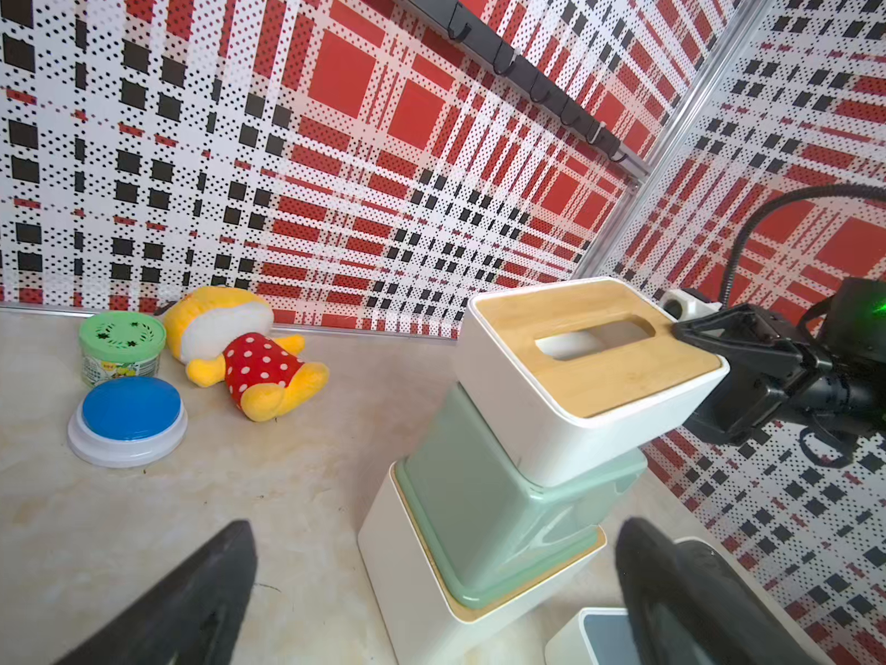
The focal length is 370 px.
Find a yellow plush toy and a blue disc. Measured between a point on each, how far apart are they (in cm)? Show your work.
Yellow plush toy: at (220, 322), depth ~ 42.6 cm
Blue disc: at (132, 407), depth ~ 34.4 cm
Gap in the image plane ~ 8.3 cm
Depth gap = 42.6 - 34.4 = 8.2 cm
Total distance = sqrt(gap in the image plane**2 + depth gap**2) = sqrt(8.3**2 + 8.2**2) = 11.7 cm
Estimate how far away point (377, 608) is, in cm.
32.8
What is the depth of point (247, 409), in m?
0.384
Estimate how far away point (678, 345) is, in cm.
28.3
